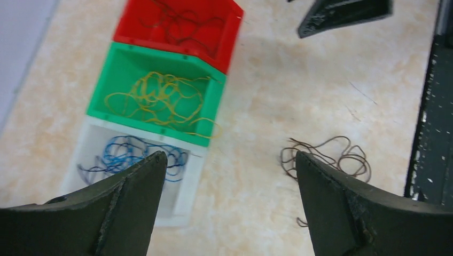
> Horizontally speaking, would a leftward step take the gripper toward the red plastic bin at column 186, row 26?
1. Yes 2. No
1
> Where is the shallow white plastic bin at column 99, row 130 relative to the red plastic bin at column 186, row 26 in the image, left or right?
1. right 2. left
2
> Are the jaws located left of the green plastic bin at column 132, row 61 in this frame?
1. No 2. Yes
1
> The red plastic bin at column 186, row 26 is the goal: which vertical direction on screen gets the shallow white plastic bin at column 99, row 130 there?
1. down 2. up
2
> Which vertical direction in the image is the shallow white plastic bin at column 99, row 130 from the green plastic bin at column 132, row 61? Pick up or down.
1. up 2. down
2
